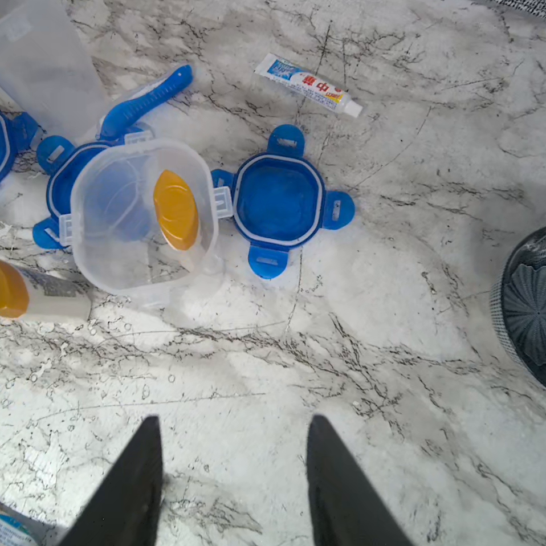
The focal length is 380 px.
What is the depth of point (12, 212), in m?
0.351
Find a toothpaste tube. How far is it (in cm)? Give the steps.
Position in the image: (275, 68)
Opposite edges: (262, 62), (361, 110)
Size in pixels = √((361 - 262)² + (110 - 62)²) = 110 px
Real size ≈ 10.8 cm
Depth = focal length × real size / size in pixels = 380 × 10.8 / 110 = 37.3 cm
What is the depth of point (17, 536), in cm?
27.4
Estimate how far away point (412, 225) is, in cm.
34.4
